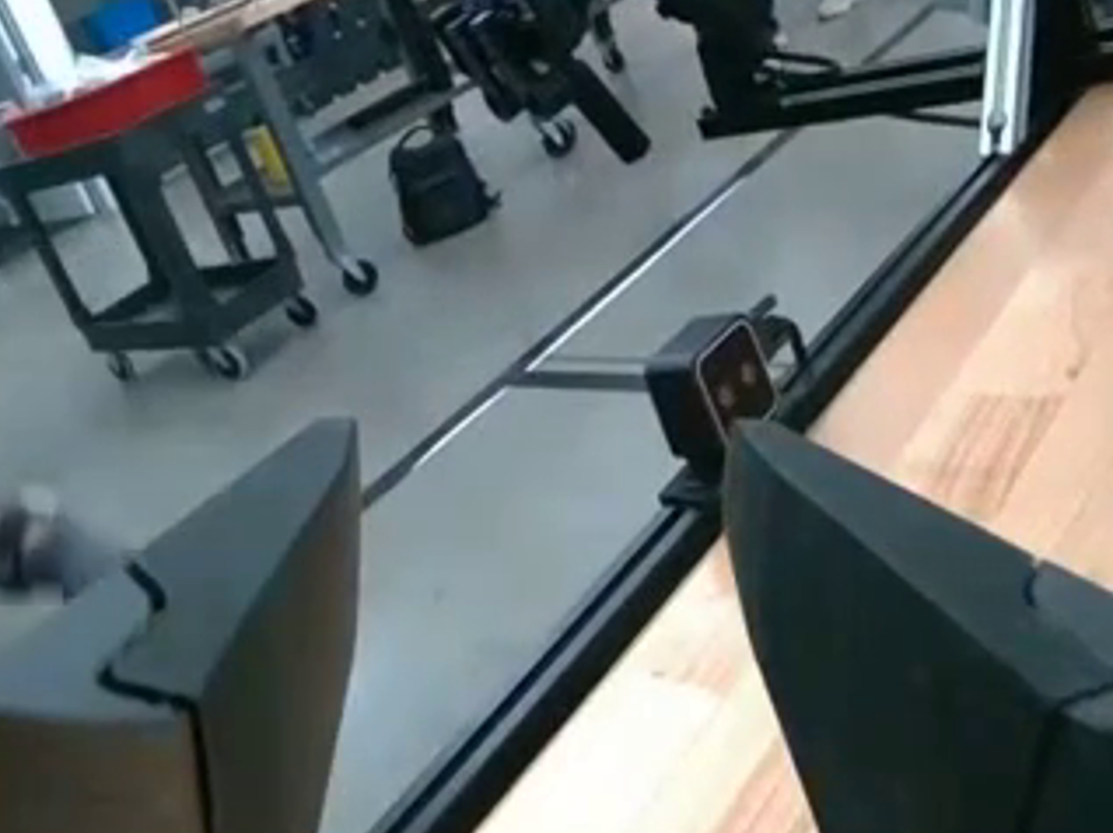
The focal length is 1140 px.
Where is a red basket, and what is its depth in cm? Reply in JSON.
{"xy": [124, 103], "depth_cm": 344.1}
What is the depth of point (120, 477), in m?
3.169
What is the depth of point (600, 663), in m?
0.398
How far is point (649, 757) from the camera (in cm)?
35.3
